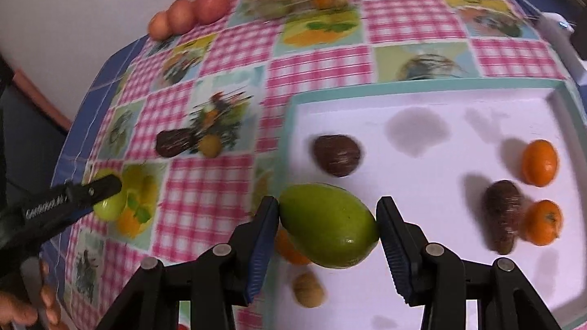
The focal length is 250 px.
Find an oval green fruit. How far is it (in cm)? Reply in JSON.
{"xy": [329, 225], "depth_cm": 9.6}
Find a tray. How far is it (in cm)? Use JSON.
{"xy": [438, 140], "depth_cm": 20.6}
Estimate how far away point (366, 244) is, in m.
0.10
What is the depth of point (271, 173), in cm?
23.2
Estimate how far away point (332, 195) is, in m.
0.11
